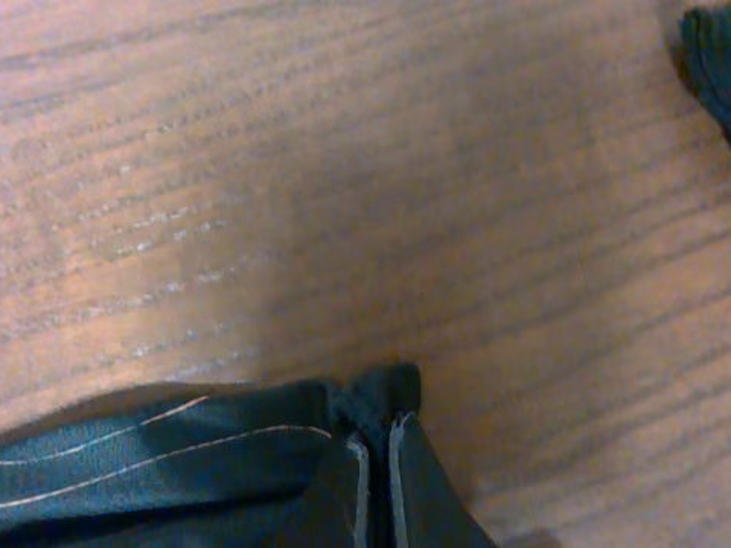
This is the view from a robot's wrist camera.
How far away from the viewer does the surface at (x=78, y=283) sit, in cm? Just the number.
10.8

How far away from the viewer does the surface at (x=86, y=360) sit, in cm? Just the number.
10.7

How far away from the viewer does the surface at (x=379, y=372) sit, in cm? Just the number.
10.2

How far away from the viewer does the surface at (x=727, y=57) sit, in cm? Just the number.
9.8

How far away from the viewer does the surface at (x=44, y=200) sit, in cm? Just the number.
11.0

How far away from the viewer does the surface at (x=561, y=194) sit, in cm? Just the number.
10.2

